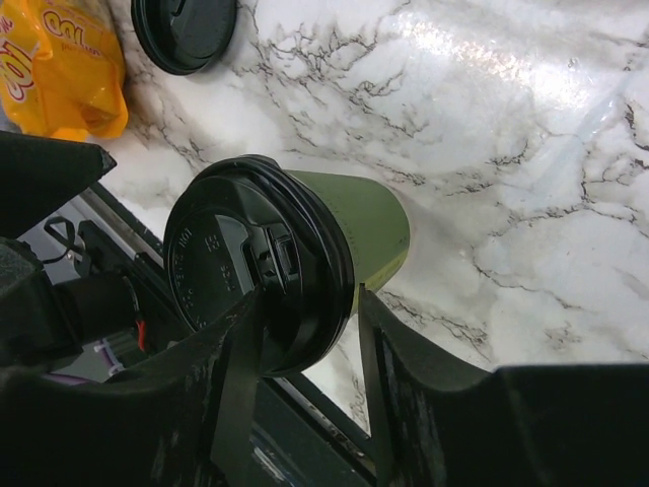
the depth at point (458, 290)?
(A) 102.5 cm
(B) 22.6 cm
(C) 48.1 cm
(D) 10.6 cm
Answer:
B
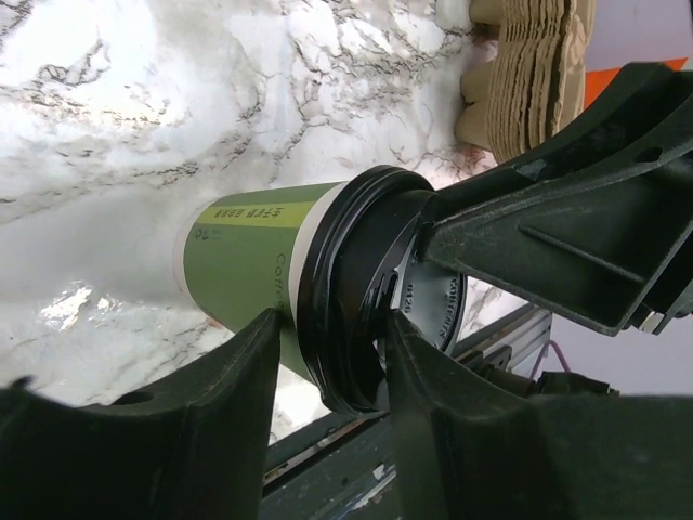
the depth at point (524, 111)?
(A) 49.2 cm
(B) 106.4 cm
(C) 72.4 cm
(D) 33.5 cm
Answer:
D
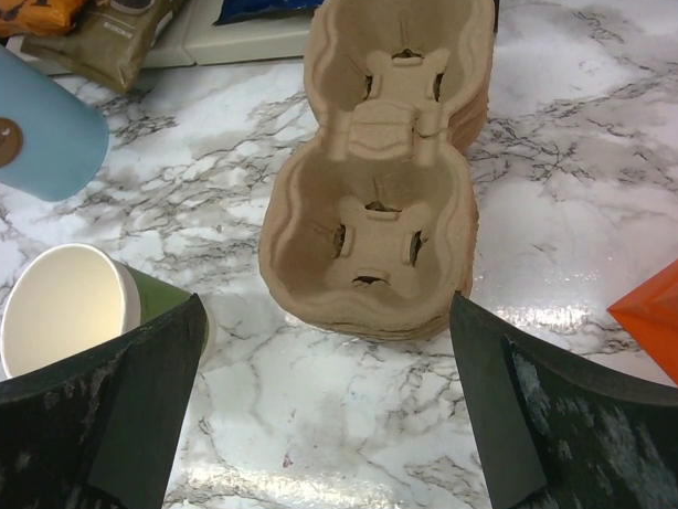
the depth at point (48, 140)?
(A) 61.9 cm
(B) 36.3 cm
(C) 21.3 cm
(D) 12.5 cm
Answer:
B
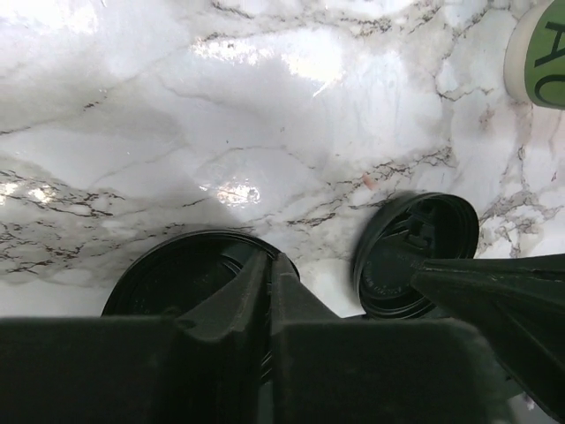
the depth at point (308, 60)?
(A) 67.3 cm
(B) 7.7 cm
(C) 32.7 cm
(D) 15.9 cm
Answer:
D
